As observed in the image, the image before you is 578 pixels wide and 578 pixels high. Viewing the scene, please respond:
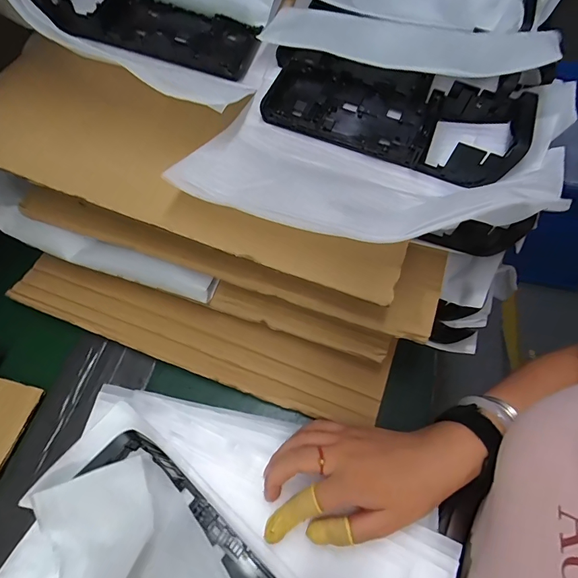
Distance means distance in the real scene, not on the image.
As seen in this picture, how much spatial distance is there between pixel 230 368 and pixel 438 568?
0.218 m

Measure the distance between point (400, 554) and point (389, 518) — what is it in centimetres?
3.1

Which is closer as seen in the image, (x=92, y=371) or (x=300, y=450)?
(x=300, y=450)

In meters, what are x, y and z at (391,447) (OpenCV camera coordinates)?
(0.078, 0.120, 0.299)

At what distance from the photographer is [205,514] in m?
0.294

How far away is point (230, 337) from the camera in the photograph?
37.8 centimetres

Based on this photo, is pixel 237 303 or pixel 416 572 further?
pixel 237 303

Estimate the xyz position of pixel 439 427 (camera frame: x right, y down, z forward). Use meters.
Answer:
(0.124, 0.114, 0.324)

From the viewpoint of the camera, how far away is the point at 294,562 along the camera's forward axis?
28.7 centimetres

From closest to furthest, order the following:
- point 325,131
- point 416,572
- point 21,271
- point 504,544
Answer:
point 504,544
point 416,572
point 325,131
point 21,271

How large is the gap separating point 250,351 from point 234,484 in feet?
0.371

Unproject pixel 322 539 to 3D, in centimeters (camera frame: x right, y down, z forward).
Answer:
(2.4, 18.1, 28.5)

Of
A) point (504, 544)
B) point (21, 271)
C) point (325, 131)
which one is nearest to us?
point (504, 544)

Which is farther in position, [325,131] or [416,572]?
[325,131]

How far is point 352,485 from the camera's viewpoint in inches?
11.15

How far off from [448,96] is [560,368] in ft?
0.865

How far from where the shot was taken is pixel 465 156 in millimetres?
306

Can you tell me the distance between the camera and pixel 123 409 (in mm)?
316

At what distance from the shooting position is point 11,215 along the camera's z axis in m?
0.367

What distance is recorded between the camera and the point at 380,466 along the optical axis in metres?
0.290

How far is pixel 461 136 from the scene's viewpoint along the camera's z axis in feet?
1.104

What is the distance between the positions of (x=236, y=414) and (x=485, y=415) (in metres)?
0.210

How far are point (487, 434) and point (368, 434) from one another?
0.319 ft
